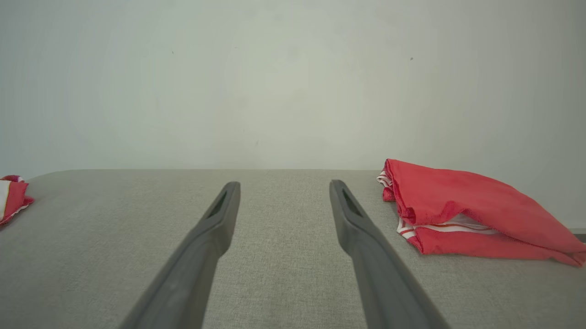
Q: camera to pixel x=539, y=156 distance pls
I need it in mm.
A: 542 mm
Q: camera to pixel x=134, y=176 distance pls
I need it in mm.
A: 450 mm
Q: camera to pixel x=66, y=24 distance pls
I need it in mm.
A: 539 mm
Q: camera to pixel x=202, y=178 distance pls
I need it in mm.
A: 425 mm
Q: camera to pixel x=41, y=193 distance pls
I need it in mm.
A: 408 mm
